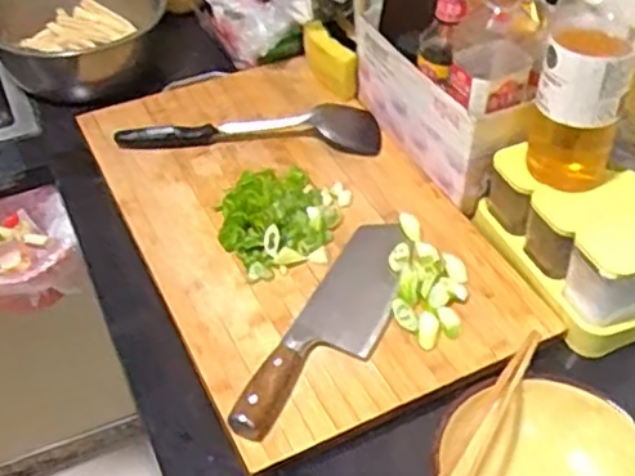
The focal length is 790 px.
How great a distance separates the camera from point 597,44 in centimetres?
72.9

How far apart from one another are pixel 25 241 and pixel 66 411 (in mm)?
477

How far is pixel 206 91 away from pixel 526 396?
0.558 metres

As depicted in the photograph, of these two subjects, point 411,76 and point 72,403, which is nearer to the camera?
point 411,76

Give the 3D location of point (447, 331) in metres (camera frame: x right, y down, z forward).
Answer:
(0.124, 0.089, 0.750)

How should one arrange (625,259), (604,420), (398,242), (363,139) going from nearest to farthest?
(604,420)
(625,259)
(398,242)
(363,139)

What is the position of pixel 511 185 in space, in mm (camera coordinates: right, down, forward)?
(200, -54, 809)

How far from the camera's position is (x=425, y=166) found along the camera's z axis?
88.6 cm

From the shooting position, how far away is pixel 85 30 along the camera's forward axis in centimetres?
107.2

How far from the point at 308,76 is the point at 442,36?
0.268 m

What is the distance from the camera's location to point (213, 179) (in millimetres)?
890

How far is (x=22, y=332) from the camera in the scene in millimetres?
1249

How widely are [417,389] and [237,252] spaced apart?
231 mm

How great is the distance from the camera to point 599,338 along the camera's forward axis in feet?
2.459

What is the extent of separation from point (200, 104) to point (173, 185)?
0.493 ft

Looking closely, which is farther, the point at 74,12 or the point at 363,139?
the point at 74,12

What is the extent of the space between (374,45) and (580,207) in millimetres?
302

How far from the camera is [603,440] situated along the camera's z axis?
25.20 inches

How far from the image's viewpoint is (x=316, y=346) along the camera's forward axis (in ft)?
2.408

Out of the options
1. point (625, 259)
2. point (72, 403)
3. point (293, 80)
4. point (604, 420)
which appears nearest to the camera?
point (604, 420)

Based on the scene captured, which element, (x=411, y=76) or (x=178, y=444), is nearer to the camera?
(x=178, y=444)

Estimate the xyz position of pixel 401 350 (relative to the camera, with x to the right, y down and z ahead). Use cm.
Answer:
(7.8, 10.6, 73.7)

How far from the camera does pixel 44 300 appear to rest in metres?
0.959
